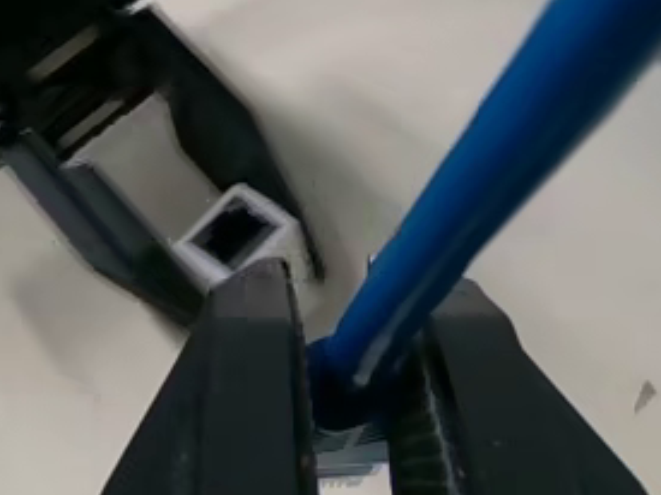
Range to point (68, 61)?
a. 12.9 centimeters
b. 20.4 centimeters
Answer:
b
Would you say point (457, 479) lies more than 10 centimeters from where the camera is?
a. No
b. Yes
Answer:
a
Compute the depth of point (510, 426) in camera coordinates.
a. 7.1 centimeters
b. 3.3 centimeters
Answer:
a
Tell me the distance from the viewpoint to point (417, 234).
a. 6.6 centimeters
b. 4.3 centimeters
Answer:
a
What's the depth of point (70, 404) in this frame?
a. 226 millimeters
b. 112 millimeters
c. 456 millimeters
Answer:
a
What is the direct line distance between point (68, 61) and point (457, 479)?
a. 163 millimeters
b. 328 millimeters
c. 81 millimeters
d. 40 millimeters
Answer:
a
